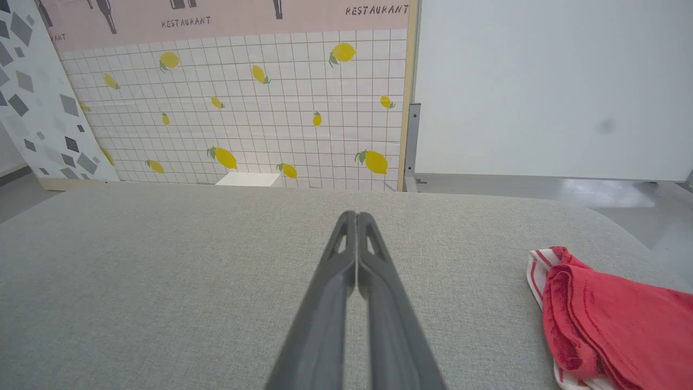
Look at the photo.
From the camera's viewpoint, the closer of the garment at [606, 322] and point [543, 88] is the garment at [606, 322].
